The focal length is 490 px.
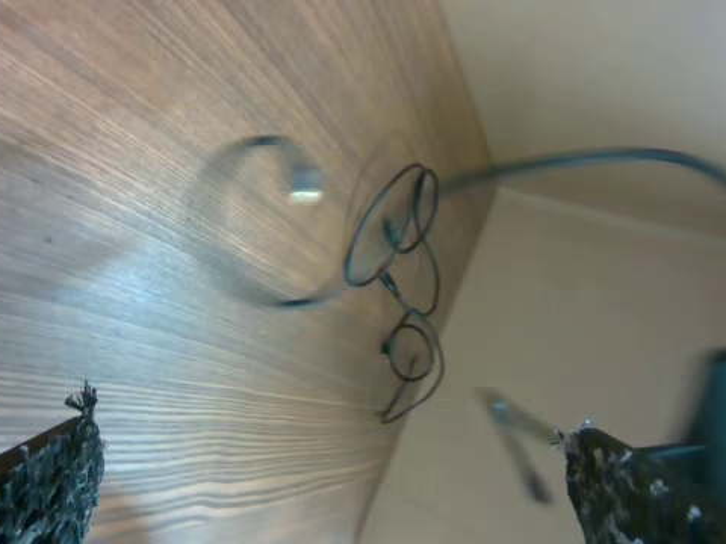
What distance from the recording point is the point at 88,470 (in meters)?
0.09

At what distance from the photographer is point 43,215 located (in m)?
0.28

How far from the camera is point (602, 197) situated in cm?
91.7

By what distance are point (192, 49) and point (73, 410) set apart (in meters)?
0.26

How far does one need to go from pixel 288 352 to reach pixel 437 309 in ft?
1.49

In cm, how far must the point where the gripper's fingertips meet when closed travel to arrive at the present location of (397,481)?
94.0

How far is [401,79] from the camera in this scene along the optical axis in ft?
1.89

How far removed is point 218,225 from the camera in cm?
40.0

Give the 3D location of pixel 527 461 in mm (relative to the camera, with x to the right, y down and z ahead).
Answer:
(290, 337, 877)

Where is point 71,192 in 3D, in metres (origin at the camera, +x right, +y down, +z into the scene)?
(-0.176, -0.048, 0.289)

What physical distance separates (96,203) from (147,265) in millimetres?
63

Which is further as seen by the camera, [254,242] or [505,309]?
[505,309]

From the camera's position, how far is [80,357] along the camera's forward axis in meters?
0.33

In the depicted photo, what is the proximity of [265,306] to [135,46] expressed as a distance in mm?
260

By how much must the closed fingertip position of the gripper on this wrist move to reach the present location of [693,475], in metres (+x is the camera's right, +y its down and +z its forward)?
(0.170, 0.068, 0.155)

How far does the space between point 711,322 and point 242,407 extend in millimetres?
785

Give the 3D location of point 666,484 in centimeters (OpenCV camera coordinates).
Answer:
(4.4, 3.1, 7.2)

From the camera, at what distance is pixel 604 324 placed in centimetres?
89.8

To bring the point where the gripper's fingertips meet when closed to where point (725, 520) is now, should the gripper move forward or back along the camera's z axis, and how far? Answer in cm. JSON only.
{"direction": "back", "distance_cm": 3.2}

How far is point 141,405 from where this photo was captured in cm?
38.5

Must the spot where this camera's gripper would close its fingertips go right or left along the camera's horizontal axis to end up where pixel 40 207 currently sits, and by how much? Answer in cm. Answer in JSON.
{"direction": "left", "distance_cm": 18.2}

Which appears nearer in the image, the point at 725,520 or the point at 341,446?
the point at 725,520

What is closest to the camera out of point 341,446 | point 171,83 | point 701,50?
point 171,83

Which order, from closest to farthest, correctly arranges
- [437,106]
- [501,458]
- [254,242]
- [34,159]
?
[34,159] → [254,242] → [437,106] → [501,458]

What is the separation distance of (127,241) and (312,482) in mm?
499

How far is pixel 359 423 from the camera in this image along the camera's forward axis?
78.1 cm

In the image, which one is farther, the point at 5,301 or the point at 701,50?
the point at 701,50
